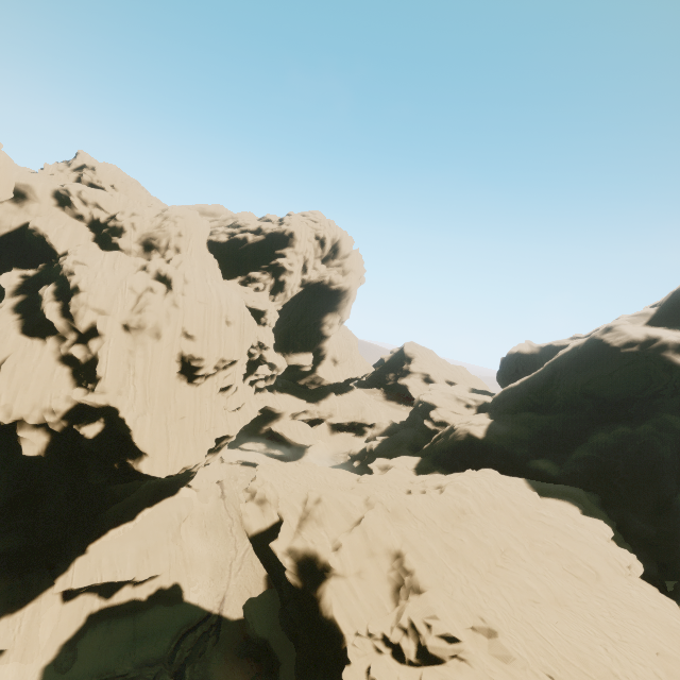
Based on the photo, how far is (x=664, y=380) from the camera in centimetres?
3606

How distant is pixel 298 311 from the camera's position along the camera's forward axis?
6912 cm

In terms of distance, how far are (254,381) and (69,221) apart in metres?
35.9

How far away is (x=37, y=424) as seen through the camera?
99.3 ft

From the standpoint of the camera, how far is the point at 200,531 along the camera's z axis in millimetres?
48188

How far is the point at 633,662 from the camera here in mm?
18000

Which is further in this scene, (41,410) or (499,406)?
(499,406)

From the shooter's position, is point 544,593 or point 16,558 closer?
point 544,593

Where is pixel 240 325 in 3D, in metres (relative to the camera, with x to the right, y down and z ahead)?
(-13.55, -1.96, 46.38)

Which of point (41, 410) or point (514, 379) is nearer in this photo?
point (41, 410)

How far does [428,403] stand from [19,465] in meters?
52.2

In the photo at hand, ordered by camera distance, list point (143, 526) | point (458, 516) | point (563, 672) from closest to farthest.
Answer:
point (563, 672) → point (458, 516) → point (143, 526)

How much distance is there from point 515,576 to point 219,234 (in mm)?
60075

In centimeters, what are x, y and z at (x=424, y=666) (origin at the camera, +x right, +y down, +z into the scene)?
(451, 1746, 1817)

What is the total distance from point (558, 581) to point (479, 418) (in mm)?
26444

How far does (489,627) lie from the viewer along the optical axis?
1939cm

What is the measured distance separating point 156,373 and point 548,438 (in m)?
47.3

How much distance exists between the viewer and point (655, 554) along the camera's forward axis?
1158 inches

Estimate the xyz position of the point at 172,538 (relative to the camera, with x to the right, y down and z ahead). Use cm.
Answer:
(-2190, 2594, 4450)

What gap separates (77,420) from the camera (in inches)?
1232

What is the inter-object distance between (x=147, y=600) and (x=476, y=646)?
117ft

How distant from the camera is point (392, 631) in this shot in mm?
19422

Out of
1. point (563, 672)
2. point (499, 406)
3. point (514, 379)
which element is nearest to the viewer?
point (563, 672)
